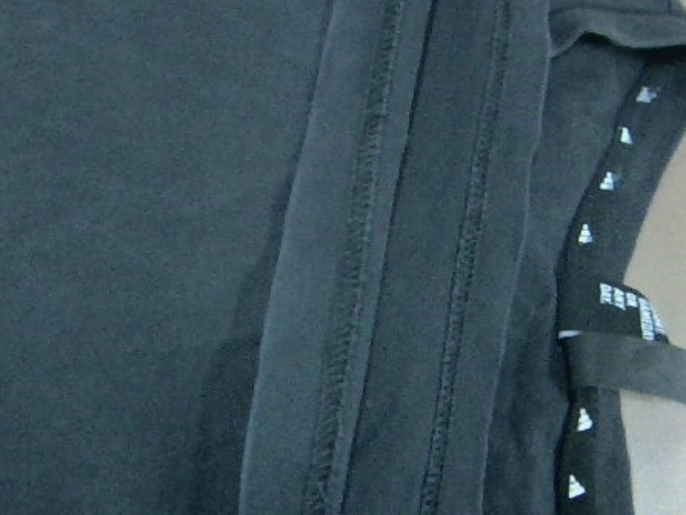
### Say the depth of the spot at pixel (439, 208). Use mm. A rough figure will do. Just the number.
214

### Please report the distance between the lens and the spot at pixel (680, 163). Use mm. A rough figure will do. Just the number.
277

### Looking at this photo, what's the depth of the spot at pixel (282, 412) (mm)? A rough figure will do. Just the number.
190

